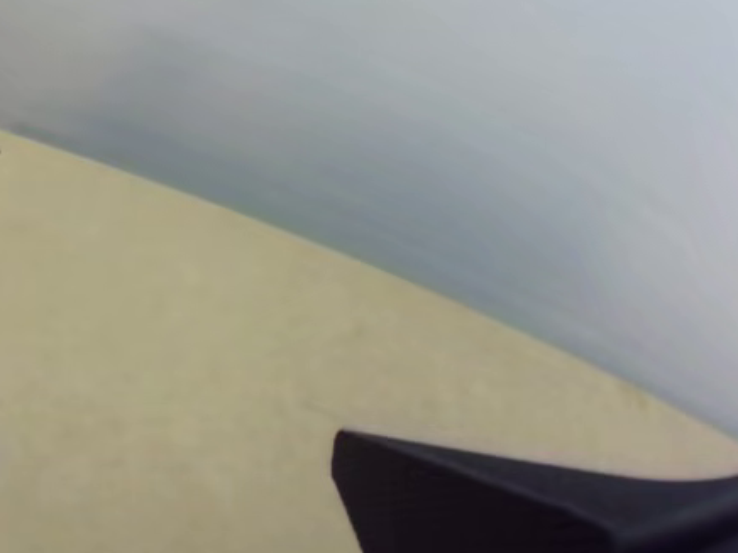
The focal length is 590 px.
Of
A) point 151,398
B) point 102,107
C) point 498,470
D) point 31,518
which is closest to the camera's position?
point 498,470

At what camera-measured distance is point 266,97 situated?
48.7cm

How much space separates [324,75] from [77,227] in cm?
24.6

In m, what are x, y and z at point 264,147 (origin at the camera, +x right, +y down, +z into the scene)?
(-0.091, -0.117, 0.517)

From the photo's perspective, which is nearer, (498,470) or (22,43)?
(498,470)

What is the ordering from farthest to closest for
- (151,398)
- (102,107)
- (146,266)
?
(102,107) > (146,266) > (151,398)

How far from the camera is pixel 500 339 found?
0.46 m

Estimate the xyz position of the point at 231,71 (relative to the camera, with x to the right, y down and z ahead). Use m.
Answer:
(-0.109, -0.177, 0.471)

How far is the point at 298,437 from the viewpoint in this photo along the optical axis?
0.31 m

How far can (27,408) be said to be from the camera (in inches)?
9.67

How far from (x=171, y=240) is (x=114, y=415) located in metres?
0.14

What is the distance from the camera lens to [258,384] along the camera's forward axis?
0.32 metres

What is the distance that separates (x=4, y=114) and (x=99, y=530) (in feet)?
1.51

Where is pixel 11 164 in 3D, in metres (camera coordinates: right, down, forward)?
(-0.246, -0.083, 0.350)

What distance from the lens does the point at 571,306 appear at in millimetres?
616

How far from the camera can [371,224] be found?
56.6cm

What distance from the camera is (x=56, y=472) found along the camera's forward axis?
233 millimetres

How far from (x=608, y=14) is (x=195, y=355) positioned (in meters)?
0.42

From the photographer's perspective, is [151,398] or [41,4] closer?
[151,398]

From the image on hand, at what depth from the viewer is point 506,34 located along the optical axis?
17.52 inches

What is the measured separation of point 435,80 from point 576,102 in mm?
128

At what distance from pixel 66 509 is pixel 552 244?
491 millimetres

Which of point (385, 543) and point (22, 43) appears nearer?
point (385, 543)
